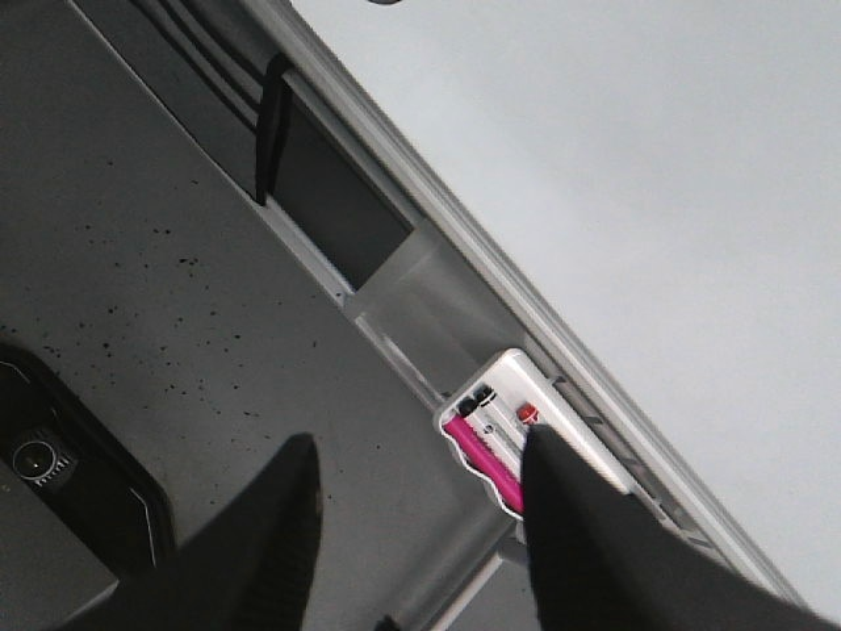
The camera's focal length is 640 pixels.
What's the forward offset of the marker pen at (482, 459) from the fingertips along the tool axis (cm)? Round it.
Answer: About 29 centimetres.
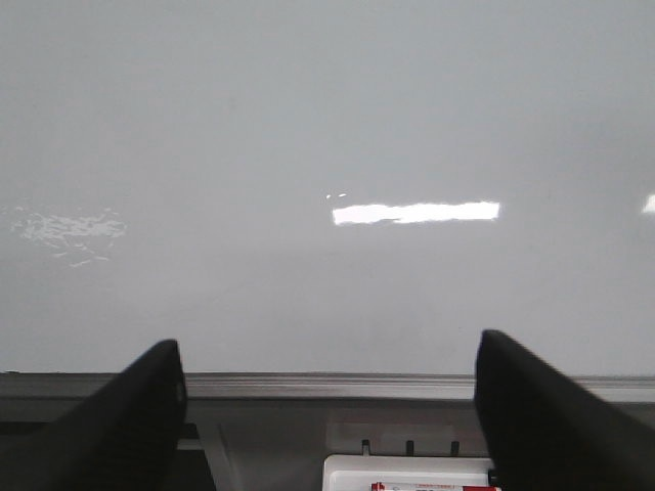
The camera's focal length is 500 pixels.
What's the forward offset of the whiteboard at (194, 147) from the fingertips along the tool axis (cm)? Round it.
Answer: About 27 centimetres.
